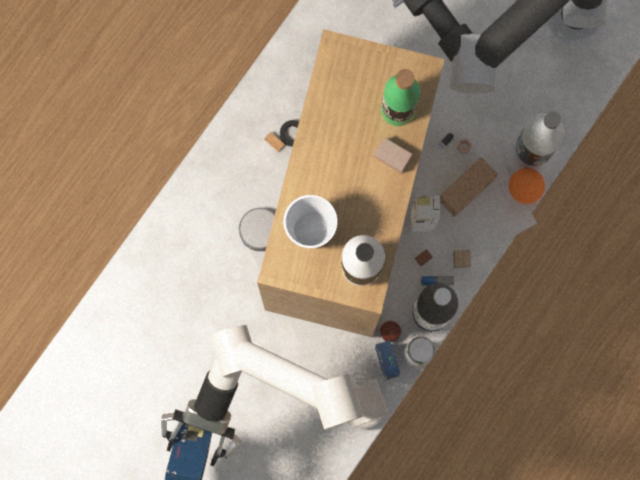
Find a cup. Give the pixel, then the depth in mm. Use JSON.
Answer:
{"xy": [310, 221], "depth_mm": 2913}

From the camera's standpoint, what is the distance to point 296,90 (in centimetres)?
343.4

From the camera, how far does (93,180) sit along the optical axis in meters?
4.048

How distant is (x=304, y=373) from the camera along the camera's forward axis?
279.6 cm

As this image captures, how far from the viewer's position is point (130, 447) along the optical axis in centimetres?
333.1

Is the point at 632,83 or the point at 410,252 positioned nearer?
the point at 410,252

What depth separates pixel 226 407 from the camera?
2.971 metres

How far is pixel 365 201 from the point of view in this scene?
115.06 inches

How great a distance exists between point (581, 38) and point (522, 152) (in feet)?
0.936

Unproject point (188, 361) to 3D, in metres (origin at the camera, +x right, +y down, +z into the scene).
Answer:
(-0.261, 0.241, 3.355)

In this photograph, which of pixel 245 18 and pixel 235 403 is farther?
pixel 245 18

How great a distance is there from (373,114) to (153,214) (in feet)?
2.114

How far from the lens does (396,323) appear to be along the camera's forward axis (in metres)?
3.336

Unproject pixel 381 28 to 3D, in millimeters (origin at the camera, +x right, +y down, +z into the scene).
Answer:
(125, -431, 3454)

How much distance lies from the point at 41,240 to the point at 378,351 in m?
1.100

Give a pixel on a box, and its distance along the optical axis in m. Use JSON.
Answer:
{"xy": [387, 360], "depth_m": 3.274}

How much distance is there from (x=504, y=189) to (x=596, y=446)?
85.3cm

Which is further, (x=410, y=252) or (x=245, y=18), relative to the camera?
(x=245, y=18)

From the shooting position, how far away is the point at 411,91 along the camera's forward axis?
109.03 inches
